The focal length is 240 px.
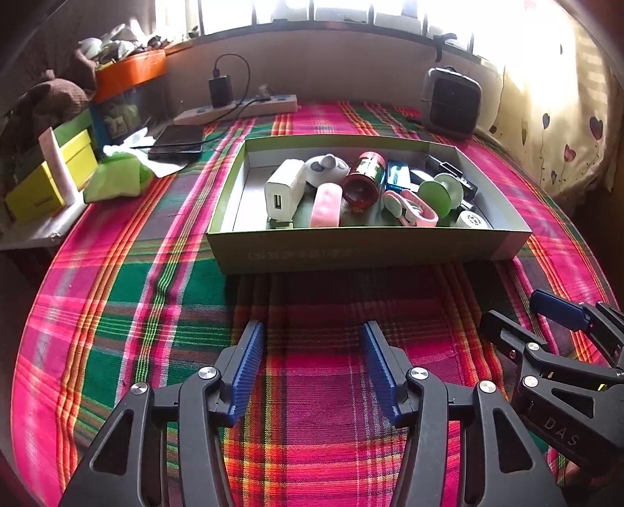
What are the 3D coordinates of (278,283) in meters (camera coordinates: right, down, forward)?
(-0.020, 0.011, 0.145)

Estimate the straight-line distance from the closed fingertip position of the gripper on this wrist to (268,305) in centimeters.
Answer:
2.7

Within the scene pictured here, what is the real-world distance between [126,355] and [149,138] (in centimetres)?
31.2

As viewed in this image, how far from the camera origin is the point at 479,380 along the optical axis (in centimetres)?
10.1

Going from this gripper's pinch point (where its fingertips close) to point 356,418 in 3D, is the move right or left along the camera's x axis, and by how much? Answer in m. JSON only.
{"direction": "right", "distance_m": 0.022}

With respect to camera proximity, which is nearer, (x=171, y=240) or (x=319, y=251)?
(x=319, y=251)

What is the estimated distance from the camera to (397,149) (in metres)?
0.23

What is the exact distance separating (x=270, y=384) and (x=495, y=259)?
0.19 metres

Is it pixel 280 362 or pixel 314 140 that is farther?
pixel 314 140

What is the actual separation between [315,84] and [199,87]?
0.30 m

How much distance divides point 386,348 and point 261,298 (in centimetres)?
7.9

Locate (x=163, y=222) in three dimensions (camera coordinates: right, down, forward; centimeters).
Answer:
(-13.4, -3.9, 18.6)

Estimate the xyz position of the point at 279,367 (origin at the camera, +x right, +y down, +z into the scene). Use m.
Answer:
(-0.016, 0.052, 0.113)

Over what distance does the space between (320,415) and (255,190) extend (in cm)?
18.4

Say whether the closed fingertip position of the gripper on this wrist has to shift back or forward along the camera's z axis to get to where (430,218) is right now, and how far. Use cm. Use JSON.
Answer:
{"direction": "forward", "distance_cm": 3.3}

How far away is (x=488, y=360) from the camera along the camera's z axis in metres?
0.11

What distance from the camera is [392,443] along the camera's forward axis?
0.09 m

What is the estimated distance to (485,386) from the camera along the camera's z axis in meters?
0.06

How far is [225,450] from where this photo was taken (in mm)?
84

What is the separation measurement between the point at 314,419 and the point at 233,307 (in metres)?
0.08

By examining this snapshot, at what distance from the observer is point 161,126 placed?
43.6 centimetres

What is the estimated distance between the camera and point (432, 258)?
14.8 cm

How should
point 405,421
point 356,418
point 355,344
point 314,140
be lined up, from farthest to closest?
point 314,140, point 355,344, point 356,418, point 405,421

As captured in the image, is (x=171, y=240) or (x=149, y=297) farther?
(x=171, y=240)

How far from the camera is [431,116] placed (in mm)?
333

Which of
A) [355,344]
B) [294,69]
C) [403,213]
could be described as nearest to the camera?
[355,344]

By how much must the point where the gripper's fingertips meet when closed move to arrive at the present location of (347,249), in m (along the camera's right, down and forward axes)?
(0.021, -0.044, 0.004)
